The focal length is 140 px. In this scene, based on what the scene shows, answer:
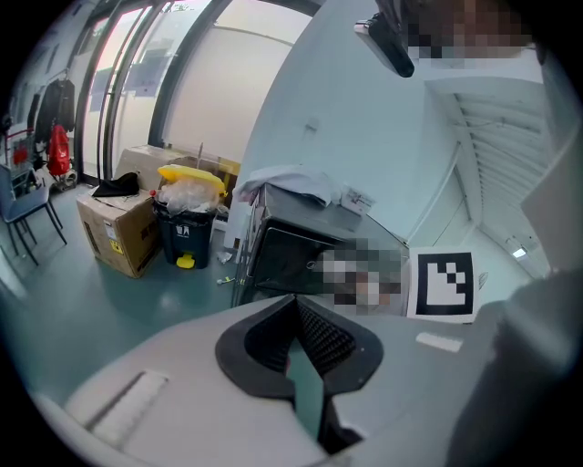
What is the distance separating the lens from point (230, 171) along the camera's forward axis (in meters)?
1.362

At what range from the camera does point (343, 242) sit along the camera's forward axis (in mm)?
243

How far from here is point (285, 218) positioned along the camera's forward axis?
0.218 m

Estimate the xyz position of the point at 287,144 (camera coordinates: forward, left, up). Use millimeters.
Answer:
(859, 45, 604)

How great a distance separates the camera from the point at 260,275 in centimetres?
24.2

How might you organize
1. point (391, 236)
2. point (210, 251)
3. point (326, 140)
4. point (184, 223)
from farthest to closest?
point (210, 251)
point (326, 140)
point (184, 223)
point (391, 236)

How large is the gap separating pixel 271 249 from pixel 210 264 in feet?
3.369

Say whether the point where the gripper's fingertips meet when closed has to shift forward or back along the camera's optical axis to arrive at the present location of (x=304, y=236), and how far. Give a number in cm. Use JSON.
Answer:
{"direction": "forward", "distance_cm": 11.7}

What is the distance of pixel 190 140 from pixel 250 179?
121.2 cm

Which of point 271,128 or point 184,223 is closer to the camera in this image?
point 184,223

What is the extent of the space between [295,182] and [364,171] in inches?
39.18

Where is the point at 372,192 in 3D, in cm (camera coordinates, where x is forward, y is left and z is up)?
(118.2, -74.2, 37.0)

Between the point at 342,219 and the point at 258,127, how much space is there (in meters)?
0.828

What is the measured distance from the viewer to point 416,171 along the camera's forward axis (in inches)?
45.17

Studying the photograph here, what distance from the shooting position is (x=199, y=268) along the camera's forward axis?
3.026 ft

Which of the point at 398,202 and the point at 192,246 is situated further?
the point at 398,202

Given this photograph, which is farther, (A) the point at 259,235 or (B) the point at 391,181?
(B) the point at 391,181

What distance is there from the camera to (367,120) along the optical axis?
82.9cm

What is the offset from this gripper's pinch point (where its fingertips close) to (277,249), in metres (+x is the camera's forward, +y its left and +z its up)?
(0.116, 0.035, 0.024)

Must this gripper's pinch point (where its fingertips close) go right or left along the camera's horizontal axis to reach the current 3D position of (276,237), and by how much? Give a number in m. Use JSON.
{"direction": "left", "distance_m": 0.036}

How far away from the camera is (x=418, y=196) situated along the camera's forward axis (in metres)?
1.364

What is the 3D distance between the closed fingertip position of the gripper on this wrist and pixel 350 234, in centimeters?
21.0

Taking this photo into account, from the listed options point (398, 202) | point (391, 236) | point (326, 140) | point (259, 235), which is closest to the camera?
point (259, 235)

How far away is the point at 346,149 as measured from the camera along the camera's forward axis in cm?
93.7

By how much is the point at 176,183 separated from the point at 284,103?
2.707 ft

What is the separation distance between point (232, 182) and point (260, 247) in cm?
151.9

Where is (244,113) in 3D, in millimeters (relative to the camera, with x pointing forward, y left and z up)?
(930, 423, 1016)
